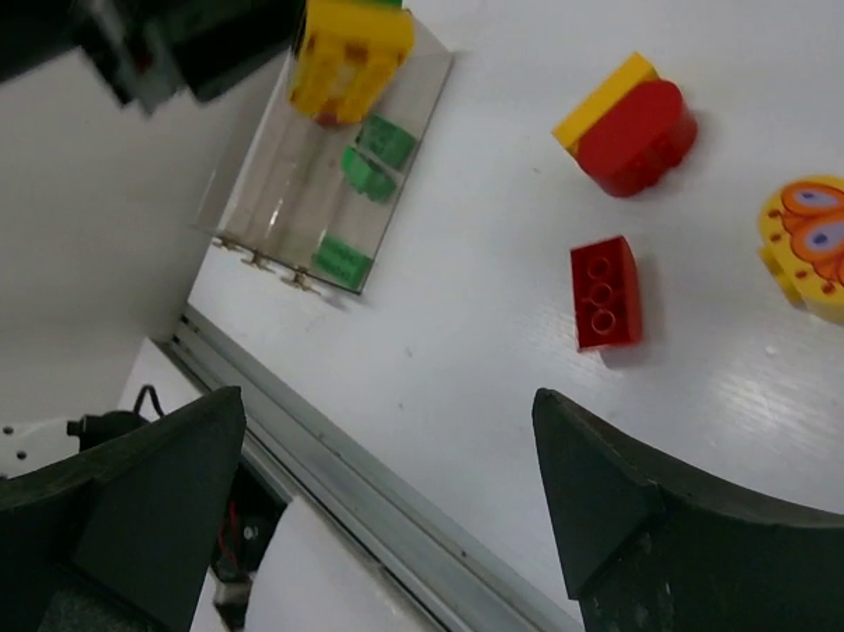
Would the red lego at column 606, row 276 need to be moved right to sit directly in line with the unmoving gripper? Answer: no
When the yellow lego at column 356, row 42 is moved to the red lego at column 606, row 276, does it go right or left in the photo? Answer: right
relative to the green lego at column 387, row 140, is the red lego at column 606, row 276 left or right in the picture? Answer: right
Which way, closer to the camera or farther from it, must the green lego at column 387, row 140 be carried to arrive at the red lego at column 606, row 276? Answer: closer
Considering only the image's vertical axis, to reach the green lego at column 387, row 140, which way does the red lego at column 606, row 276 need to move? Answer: up
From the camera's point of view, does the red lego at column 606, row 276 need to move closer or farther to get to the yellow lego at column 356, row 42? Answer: closer
